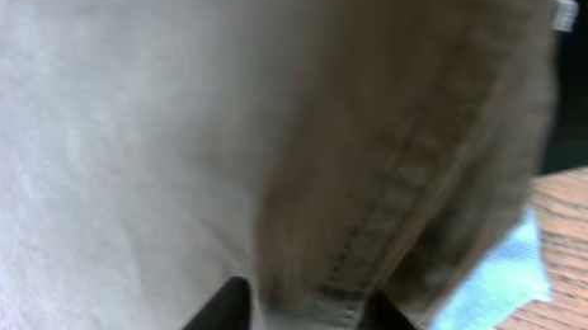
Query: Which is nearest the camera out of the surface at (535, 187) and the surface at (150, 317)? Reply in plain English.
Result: The surface at (535, 187) is the nearer one.
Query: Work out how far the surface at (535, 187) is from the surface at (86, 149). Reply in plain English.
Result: It comes to 5.5 inches.
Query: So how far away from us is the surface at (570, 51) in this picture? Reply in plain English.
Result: Approximately 3.8 inches.
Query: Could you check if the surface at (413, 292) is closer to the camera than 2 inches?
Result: no
